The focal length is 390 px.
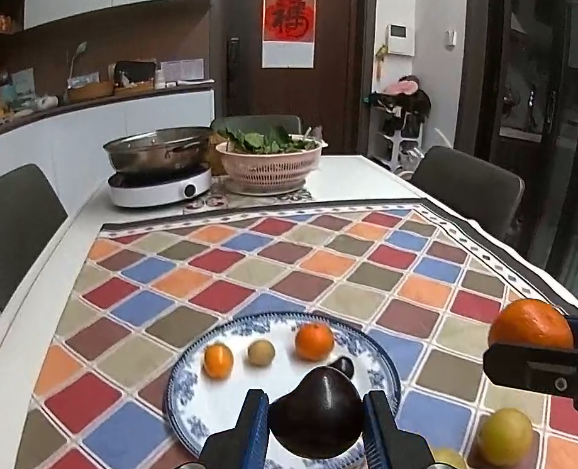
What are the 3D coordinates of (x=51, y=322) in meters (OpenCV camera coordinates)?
(-0.324, 0.104, 0.444)

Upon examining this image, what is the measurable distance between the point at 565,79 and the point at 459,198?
1051mm

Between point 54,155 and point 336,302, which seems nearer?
point 336,302

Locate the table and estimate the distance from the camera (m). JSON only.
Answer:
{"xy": [5, 329], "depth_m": 0.428}

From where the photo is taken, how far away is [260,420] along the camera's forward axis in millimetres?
93

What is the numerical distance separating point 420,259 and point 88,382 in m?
0.51

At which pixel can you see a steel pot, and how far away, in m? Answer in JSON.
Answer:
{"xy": [160, 150], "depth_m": 0.771}

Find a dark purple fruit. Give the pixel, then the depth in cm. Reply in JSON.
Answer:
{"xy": [317, 420], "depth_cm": 9.8}

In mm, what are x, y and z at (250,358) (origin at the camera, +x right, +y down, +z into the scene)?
(-40, 123, 369)

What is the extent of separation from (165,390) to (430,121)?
2224 millimetres

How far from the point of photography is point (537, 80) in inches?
88.45

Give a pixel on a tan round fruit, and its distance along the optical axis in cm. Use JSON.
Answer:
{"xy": [260, 353], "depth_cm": 36.7}

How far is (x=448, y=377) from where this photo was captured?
0.35 m

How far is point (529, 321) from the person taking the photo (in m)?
0.13

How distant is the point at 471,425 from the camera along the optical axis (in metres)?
0.29

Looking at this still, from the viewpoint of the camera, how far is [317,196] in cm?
88.2

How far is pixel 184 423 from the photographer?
29.2cm

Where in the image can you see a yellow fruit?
(449, 458)

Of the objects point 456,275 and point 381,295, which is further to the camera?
point 456,275

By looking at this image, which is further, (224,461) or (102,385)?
(102,385)

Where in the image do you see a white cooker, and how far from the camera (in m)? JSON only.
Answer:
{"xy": [160, 188], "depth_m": 0.788}

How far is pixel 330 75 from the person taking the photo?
2.41 metres

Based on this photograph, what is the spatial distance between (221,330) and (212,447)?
0.34m
